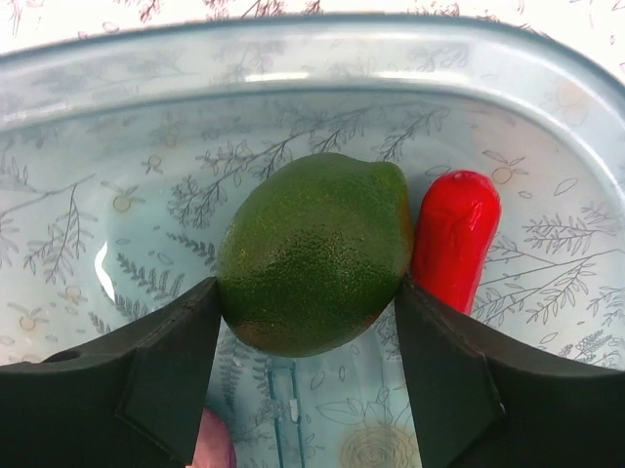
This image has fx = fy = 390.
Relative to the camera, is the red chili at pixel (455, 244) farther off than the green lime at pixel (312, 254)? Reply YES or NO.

YES

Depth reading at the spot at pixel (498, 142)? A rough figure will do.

17 centimeters

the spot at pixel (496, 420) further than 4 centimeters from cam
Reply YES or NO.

YES

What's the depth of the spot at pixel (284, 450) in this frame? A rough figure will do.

21 centimeters

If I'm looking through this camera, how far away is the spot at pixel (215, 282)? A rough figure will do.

14 centimeters

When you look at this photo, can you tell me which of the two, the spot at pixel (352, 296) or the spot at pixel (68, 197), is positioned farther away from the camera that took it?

The spot at pixel (68, 197)

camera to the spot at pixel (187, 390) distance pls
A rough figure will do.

10 centimeters

